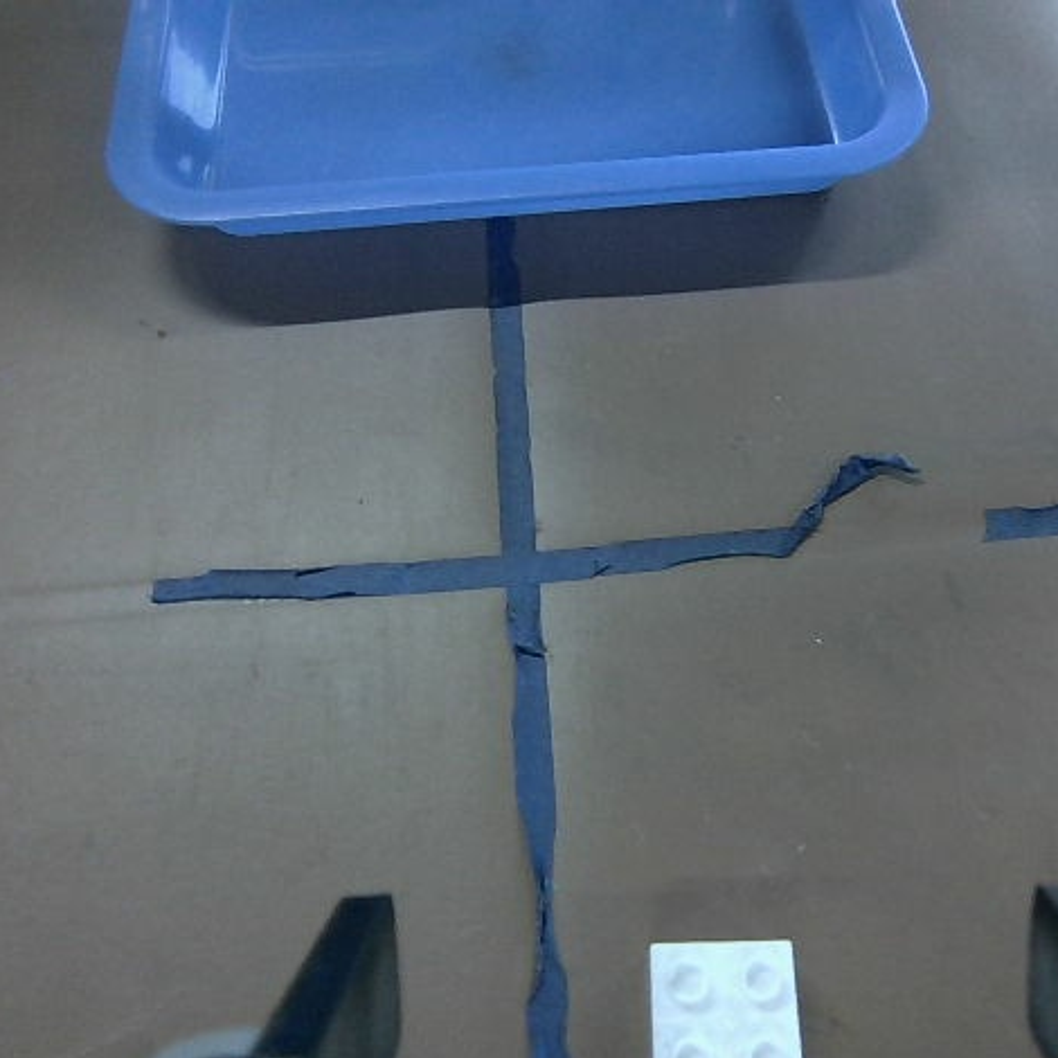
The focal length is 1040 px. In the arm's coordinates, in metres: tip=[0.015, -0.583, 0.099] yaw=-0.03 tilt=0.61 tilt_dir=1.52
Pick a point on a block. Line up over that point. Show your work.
Block: pixel (728, 1020)
Going straight down, the gripper lands at: (686, 981)
Offset right in the image ≈ 0.009 m
Offset up in the image ≈ -0.008 m
Image right, in the arm's axes = (cos(yaw), sin(yaw)) = (cos(-0.03), sin(-0.03)) = (1.000, -0.030)
Image up, in the arm's axes = (-sin(yaw), cos(yaw)) = (0.030, 1.000)
Move = offset right × image right + offset up × image up = 0.009 × (1.000, -0.030) + (-0.008) × (0.030, 1.000) = (0.009, -0.008) m
Goal = tip + move = (0.015, -0.583) + (0.009, -0.008) = (0.024, -0.591) m
Length of the move = √(0.009² + (-0.008)²) = 0.012 m
Lined up before moving (within 0.02 m)? 0.012 < 0.02, so yes
